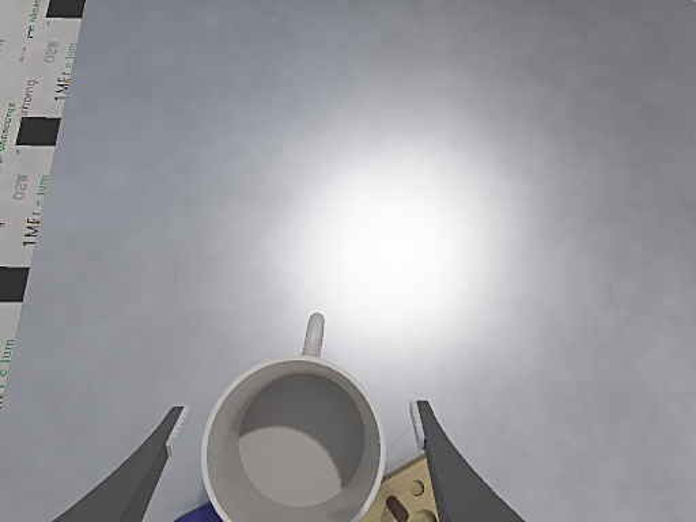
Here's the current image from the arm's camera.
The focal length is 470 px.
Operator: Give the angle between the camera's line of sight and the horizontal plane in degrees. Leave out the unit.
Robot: 72
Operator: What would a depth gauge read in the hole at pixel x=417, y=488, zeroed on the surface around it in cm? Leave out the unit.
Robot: 0.6
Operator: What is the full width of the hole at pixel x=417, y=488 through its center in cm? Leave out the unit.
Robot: 1.1
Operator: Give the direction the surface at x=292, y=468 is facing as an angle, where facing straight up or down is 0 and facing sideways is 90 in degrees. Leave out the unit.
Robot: 0
